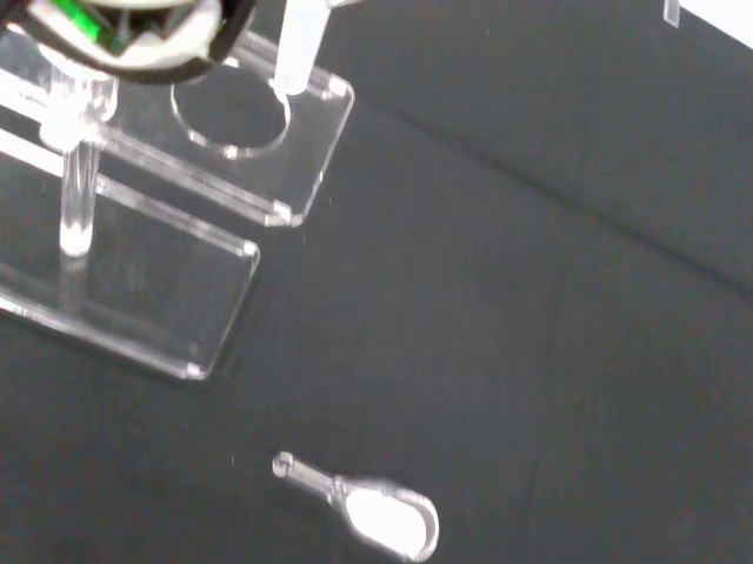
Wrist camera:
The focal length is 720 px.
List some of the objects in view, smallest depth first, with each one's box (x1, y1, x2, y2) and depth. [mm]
- clear plastic scoop: [273, 452, 439, 563], 425 mm
- clear acrylic rack: [0, 29, 354, 380], 426 mm

